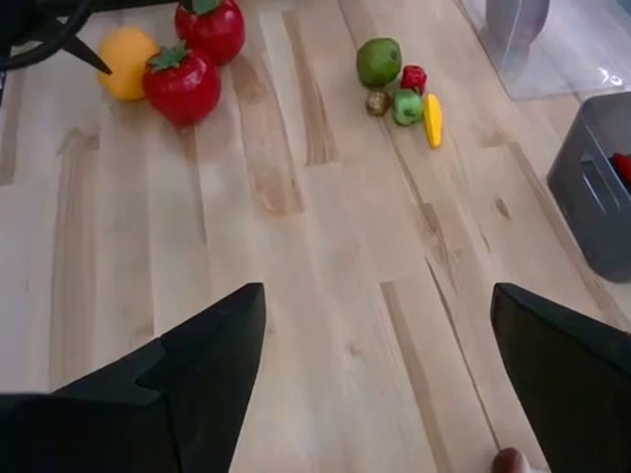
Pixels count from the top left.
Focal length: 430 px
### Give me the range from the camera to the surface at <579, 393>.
72 millimeters.

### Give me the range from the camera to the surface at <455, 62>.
465 millimeters.

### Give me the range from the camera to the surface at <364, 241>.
364 millimeters.

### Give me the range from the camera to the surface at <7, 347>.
333 millimeters.

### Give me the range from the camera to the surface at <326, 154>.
409 millimeters.

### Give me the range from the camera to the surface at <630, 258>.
298 millimeters.

